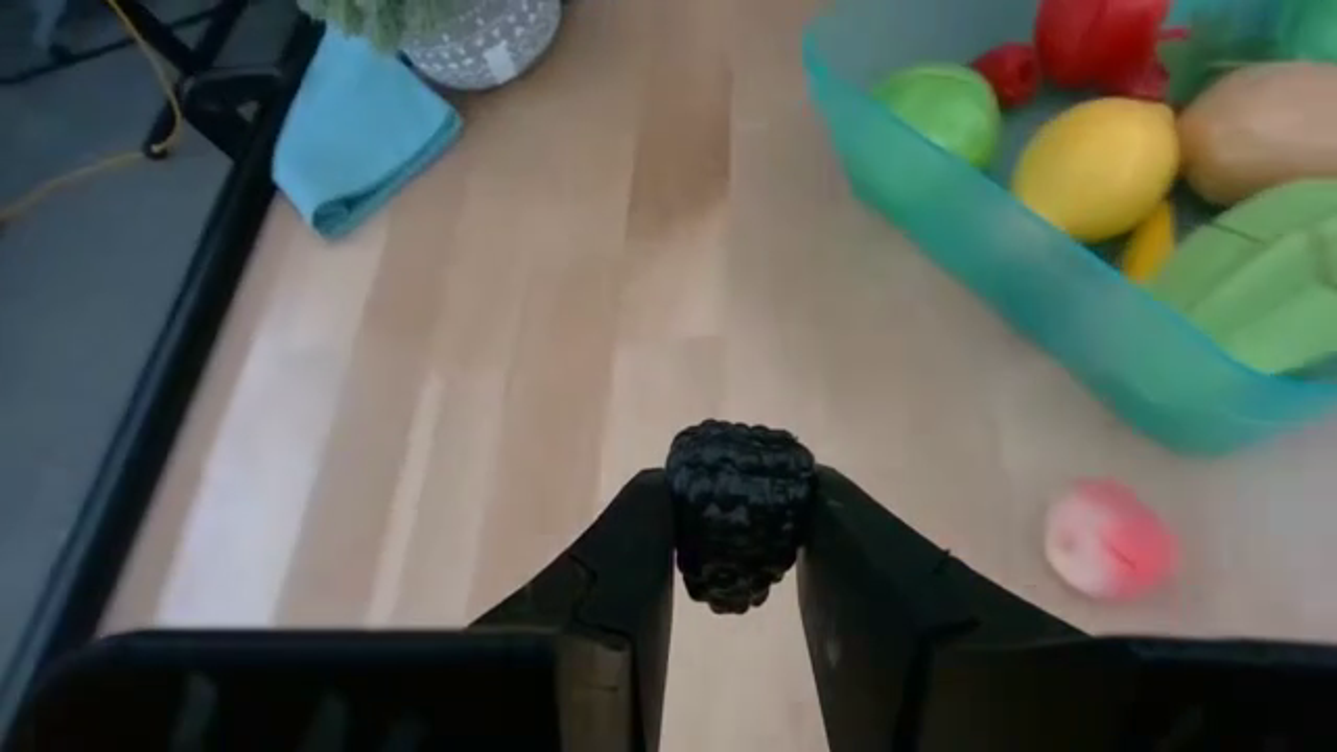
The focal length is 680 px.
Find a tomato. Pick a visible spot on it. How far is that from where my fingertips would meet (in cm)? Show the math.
Where the fingertips would meet: pixel (737, 501), depth: about 11.0 cm
Tomato: pixel (1010, 65), depth: about 25.7 cm
Forward = object depth - fingertip depth = 25.7 - 11.0 = 14.7 cm
Right of the fingertips: about 11.8 cm
Down from the fingertips: about -14.1 cm
Distance = sqrt(forward^2 + right^2 + down^2) = sqrt(14.7^2 + 11.8^2 + (-14.1)^2) = 23.5 cm
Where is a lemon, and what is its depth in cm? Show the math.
Position in the image: (1097, 166)
Opposite edges: (1045, 124), (1162, 197)
Apparent span = sqrt((1162 - 1045)^2 + (197 - 124)^2) = 138 px
Physical span: about 4.2 cm
Depth = focal length * physical span / apparent span = 680 * 4.2 / 138 = 20.7 cm
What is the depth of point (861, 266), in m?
0.261
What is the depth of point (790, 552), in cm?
9.5
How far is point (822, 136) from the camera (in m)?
0.295
